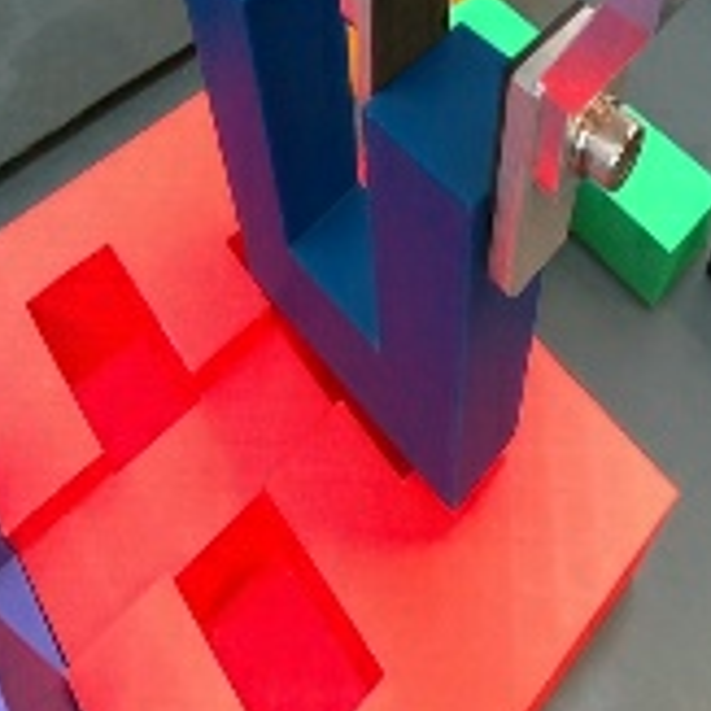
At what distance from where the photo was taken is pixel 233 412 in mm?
247

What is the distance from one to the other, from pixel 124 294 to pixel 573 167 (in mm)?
221

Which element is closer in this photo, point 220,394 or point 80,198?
point 220,394

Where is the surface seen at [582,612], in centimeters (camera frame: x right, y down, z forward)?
(6.7, 5.7, 19.8)

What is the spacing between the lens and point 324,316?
0.682 feet

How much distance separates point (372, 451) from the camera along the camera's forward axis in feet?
0.742

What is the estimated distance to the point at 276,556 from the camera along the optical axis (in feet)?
0.849

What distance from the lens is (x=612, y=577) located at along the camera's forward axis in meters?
0.202

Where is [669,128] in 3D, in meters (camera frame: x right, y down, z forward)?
(0.173, -0.094, 0.359)

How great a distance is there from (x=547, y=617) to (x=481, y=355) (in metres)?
0.075

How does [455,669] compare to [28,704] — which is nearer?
[28,704]

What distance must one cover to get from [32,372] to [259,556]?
93mm

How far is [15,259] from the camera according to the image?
10.64 inches

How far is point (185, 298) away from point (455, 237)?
15.0cm

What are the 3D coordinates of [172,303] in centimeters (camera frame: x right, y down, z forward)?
(-6.7, -1.5, 25.7)

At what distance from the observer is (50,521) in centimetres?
23.1

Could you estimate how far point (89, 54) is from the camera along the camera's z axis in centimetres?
37.5

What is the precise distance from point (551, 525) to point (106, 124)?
29.5cm

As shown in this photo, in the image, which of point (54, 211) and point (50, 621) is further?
point (54, 211)

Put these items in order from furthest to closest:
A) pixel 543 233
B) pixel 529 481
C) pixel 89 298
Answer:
pixel 89 298 → pixel 529 481 → pixel 543 233

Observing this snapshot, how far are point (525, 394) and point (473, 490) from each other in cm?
3.3

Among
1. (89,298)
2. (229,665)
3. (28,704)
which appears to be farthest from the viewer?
(89,298)

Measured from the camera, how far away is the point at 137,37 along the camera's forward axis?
0.386 meters
